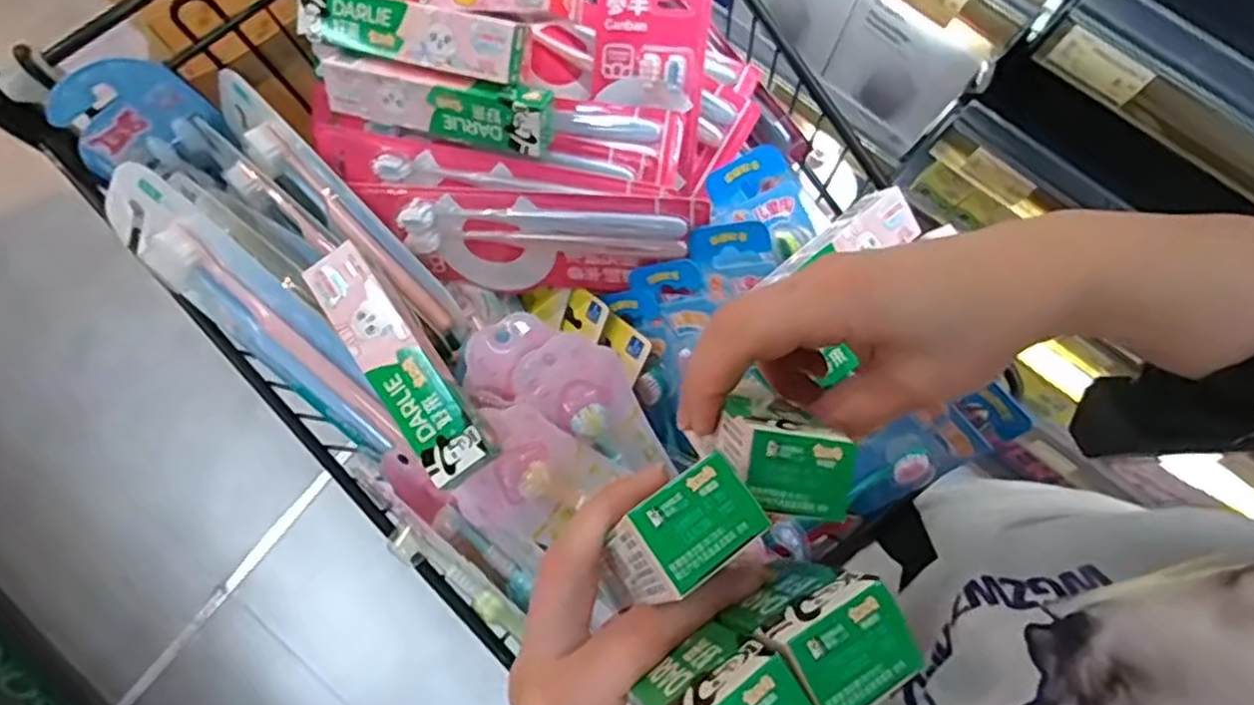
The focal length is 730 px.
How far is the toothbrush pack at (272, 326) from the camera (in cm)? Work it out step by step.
Opposite edges: (107, 190), (404, 444)
Physical size ≈ 23.6 cm
Size in the image = √((404 − 107)² + (444 − 190)²) = 391 px
Distance from the camera = focal length × physical size ÷ size in the image = 730 × 23.6 ÷ 391 = 44.1 cm
